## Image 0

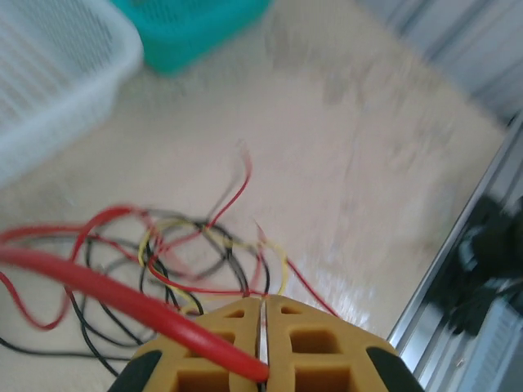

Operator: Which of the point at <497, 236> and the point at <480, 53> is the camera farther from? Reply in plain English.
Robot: The point at <480, 53> is the farther one.
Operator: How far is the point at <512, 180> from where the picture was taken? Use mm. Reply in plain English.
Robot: 480 millimeters, roughly.
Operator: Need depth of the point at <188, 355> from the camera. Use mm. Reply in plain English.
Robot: Depth: 65 millimeters.
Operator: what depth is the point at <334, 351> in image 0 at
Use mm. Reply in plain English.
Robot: Around 68 millimeters.
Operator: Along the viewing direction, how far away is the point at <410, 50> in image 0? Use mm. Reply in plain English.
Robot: The point at <410, 50> in image 0 sits about 533 millimeters away.
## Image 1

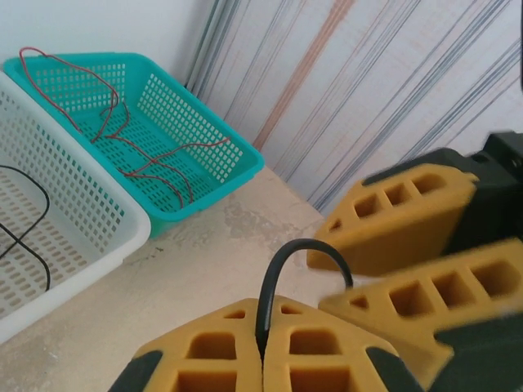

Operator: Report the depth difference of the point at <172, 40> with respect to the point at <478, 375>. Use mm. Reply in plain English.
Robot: About 716 millimeters further away.
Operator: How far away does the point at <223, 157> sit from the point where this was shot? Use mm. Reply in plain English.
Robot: It's roughly 612 millimeters from the lens.
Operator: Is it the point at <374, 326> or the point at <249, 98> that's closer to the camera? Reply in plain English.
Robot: The point at <374, 326> is nearer.
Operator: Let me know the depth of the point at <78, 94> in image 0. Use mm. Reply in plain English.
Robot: About 247 millimeters from the camera.
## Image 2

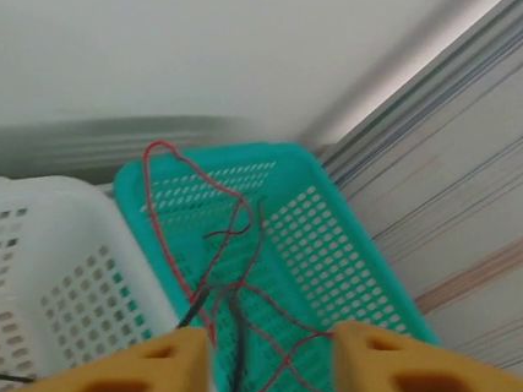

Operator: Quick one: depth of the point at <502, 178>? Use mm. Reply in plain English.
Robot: About 622 millimeters.
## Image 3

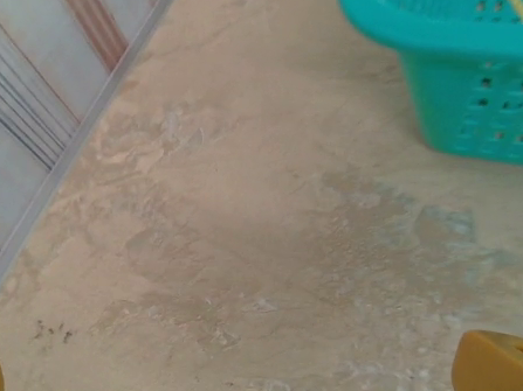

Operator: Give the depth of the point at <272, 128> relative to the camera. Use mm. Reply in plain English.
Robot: Roughly 264 millimeters.
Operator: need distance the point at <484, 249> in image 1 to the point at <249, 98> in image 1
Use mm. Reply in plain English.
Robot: roughly 761 millimeters
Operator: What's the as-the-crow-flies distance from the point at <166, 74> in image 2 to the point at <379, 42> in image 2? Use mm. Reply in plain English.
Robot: My estimate is 317 millimeters.
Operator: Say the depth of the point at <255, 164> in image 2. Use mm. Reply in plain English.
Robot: Approximately 485 millimeters.
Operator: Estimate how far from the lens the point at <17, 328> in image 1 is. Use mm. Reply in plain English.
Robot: Depth: 253 millimeters.
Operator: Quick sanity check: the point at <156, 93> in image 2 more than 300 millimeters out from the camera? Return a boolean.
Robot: True
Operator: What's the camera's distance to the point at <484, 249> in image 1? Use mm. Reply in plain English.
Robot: About 94 millimeters from the camera.
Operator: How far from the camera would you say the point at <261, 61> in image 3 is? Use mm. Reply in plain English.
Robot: Looks like 293 millimeters.
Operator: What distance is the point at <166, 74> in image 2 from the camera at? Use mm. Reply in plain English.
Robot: It's roughly 446 millimeters from the lens.
